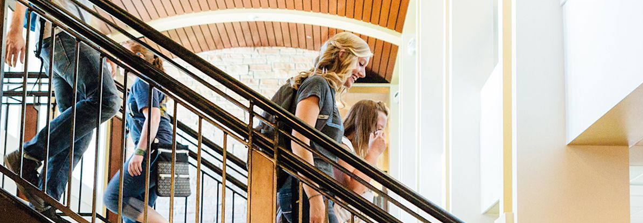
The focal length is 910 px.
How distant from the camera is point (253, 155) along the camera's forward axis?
116 inches

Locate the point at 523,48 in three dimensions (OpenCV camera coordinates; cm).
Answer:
(117, -37, 530)

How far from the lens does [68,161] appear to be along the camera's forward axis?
3.15m

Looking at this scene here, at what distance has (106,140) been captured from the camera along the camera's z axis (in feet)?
31.8

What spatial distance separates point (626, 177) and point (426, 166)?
15.9ft

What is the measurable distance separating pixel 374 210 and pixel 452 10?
192 inches

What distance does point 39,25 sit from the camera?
3.29 meters

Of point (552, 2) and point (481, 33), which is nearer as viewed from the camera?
point (552, 2)

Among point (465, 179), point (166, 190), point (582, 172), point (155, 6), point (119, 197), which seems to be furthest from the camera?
point (155, 6)

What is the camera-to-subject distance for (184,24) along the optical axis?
11.7 m

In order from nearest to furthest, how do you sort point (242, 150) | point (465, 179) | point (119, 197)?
point (119, 197) → point (465, 179) → point (242, 150)

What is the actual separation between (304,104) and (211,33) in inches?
377

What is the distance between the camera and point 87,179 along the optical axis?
9.59 m

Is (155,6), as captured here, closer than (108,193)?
No

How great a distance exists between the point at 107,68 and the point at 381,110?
1.14 m

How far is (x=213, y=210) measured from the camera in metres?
12.8

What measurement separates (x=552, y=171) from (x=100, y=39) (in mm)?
3060

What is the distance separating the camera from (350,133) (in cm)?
389

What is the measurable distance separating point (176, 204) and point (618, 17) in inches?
403

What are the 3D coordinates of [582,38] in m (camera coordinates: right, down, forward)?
(1.39, -0.39, 4.91)

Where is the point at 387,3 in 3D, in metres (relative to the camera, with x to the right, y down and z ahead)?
(0.79, -1.29, 10.93)

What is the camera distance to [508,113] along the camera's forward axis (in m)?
5.54
